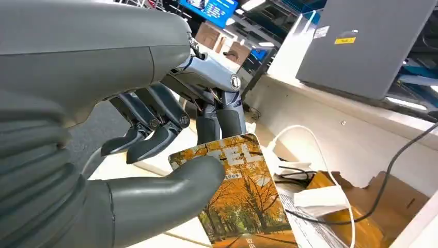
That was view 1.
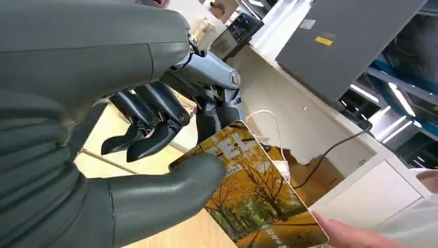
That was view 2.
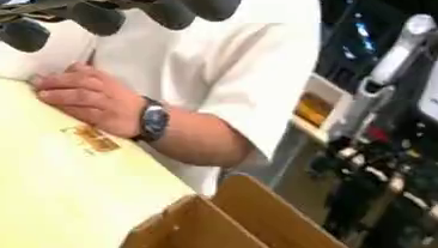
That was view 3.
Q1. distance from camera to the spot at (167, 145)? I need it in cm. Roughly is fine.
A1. ~74 cm

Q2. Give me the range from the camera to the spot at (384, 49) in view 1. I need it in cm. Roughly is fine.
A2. ~43 cm

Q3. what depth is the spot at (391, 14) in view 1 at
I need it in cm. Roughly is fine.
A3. ~43 cm

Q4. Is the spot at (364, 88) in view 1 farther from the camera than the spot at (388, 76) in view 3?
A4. no

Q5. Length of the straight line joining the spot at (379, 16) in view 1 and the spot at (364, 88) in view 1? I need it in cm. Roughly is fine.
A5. ~15 cm

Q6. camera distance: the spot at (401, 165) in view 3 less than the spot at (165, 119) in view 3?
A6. no

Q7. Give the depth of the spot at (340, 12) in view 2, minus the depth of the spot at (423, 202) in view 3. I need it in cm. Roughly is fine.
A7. -133 cm

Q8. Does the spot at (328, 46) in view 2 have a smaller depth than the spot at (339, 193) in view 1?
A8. no

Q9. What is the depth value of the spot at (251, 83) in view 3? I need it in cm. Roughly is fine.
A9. ~87 cm

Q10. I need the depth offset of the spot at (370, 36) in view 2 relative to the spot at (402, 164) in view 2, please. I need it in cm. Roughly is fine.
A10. ~8 cm

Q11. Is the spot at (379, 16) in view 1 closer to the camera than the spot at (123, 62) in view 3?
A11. yes

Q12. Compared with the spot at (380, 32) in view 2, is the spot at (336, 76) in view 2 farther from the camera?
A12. yes

